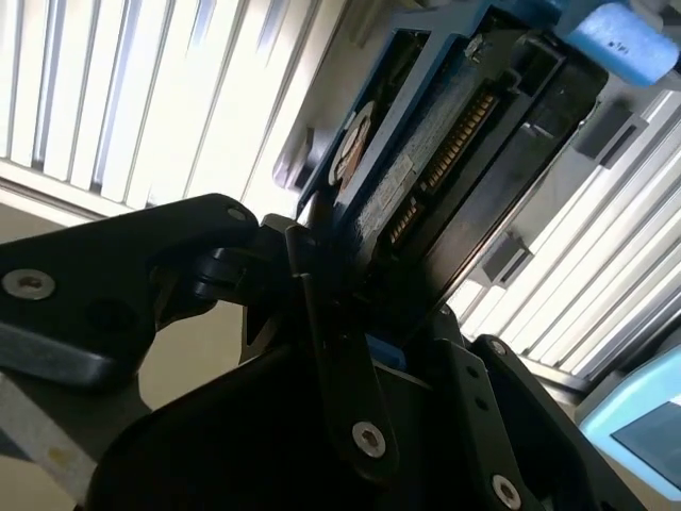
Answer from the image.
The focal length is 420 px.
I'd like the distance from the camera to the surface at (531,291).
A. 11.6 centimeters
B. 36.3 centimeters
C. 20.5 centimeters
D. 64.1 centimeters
B
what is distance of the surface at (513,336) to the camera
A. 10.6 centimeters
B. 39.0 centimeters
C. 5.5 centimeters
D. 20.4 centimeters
B
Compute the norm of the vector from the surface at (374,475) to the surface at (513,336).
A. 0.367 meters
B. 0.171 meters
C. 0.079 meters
A
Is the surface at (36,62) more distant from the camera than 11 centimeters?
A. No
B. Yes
B
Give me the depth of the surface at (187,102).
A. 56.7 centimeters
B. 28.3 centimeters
B
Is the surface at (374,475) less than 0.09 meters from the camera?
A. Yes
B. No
A
